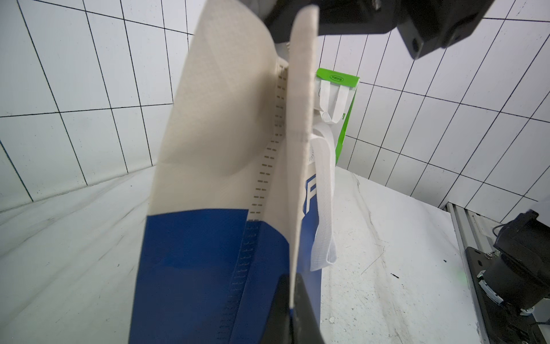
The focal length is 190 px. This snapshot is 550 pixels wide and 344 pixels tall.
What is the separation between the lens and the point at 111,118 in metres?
0.426

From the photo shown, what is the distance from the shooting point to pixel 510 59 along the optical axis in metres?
0.434

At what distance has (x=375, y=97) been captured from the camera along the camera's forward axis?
0.597 m

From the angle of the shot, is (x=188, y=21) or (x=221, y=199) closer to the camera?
(x=221, y=199)

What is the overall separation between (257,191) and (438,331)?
34.2 centimetres

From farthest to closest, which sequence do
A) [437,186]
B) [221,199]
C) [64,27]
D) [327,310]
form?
[437,186], [64,27], [327,310], [221,199]

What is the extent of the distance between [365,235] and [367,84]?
0.432 meters

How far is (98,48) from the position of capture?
376 mm

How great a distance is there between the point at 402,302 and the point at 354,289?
7.4 centimetres

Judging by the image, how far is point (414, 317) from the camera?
0.280 metres

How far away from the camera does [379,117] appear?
1.998ft

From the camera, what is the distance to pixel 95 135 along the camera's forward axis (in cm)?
41.5

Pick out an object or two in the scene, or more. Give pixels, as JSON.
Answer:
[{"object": "bag", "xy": [193, 253]}]

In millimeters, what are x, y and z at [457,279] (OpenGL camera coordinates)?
(313, -181, -351)

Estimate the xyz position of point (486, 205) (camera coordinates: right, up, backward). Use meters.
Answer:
(0.566, -0.086, -0.542)

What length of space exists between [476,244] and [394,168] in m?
0.267

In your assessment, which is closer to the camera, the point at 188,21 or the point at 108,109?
the point at 108,109

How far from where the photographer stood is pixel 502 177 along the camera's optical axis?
506 millimetres
